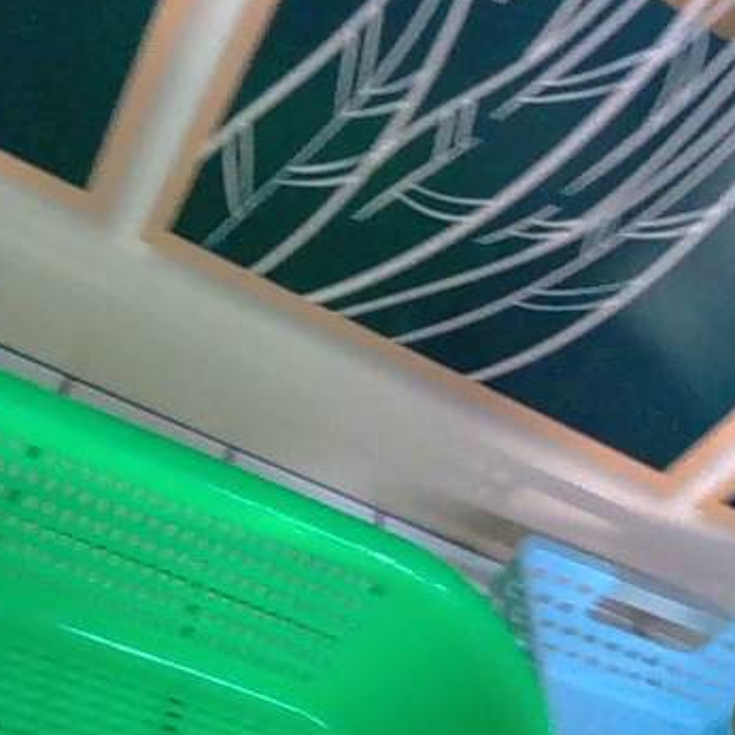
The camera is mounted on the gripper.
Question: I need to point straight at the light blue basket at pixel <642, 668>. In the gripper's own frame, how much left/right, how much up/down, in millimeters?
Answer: Move 189 mm to the right and 284 mm down.

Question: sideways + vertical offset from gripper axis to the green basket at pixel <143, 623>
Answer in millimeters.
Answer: To center the green basket at pixel <143, 623> on the tool axis, the gripper moves 72 mm to the left and 177 mm down.

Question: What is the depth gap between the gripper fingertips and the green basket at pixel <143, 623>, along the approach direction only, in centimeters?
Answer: Still 20.6 cm.

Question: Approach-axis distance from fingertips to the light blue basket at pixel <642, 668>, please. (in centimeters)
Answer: Approximately 28.8 cm.

